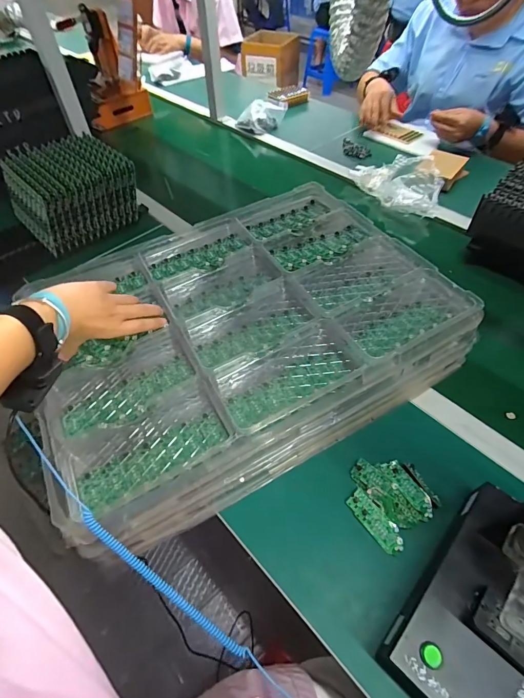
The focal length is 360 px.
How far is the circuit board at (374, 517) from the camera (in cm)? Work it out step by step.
Opposite edges: (352, 494), (402, 551)
Physical size ≈ 8.8 cm
Size in pixels = √((402 − 352)² + (551 − 494)²) = 76 px
Depth = focal length × physical size / size in pixels = 360 × 8.8 / 76 = 41.7 cm
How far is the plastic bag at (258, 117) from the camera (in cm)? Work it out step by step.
Opposite edges: (237, 118), (283, 117)
Physical size ≈ 13.9 cm
Size in pixels = √((283 − 237)² + (118 − 117)²) = 46 px
Depth = focal length × physical size / size in pixels = 360 × 13.9 / 46 = 108.8 cm
